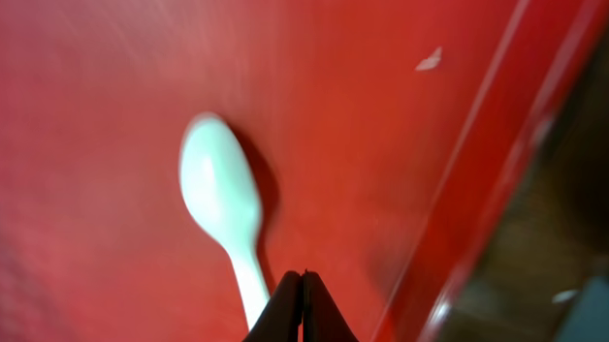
(1) How far does the camera sit from the spot at pixel (461, 331)?
Solution: Somewhere near 0.132 m.
(2) How far is the spot at pixel (78, 142) from me, looking through this camera?
Solution: About 0.135 m from the camera.
(3) Does the gap between the lens and the spot at pixel (185, 178) exceed 0.2 m? Write 1 for yes and 0 for no.
Solution: 0
(4) What's the depth to the spot at pixel (439, 144)?
Solution: About 0.109 m from the camera.
(5) Camera distance of the spot at pixel (156, 282)?
Solution: About 0.150 m from the camera.
